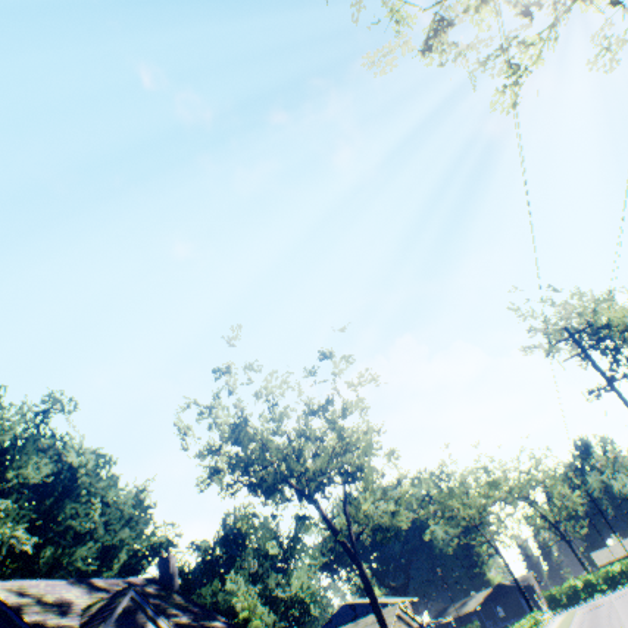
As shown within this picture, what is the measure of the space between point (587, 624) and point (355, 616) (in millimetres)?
31669

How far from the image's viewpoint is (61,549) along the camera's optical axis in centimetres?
5036

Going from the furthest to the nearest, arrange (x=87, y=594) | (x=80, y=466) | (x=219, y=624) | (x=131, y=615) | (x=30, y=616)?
(x=80, y=466), (x=219, y=624), (x=87, y=594), (x=131, y=615), (x=30, y=616)

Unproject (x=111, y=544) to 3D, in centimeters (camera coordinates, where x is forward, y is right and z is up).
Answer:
(5676, -2417, -2713)

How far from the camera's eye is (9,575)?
140 ft

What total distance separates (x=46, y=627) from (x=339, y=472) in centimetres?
2262

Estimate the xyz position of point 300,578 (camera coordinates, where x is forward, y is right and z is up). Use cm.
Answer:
(7370, -220, -3990)

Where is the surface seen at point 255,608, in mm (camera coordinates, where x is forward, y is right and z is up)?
(66103, -8170, -39741)

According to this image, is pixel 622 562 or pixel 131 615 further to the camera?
pixel 622 562

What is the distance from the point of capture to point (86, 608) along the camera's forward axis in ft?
73.2

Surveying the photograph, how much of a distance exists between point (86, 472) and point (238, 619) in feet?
97.9

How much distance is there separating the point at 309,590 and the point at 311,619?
904 cm

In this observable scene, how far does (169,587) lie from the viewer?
2946 centimetres

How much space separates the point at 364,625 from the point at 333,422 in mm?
26568

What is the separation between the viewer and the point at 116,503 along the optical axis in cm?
5910

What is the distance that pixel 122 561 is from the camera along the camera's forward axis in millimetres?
59093

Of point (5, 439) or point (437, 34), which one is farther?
point (5, 439)

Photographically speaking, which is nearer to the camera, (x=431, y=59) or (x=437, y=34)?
(x=437, y=34)

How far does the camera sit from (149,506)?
60738 millimetres

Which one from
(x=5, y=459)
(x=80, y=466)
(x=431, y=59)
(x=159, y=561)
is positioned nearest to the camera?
(x=431, y=59)

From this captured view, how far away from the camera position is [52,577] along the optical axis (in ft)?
162

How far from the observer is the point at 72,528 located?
1910 inches

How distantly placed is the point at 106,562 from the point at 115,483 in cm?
1102
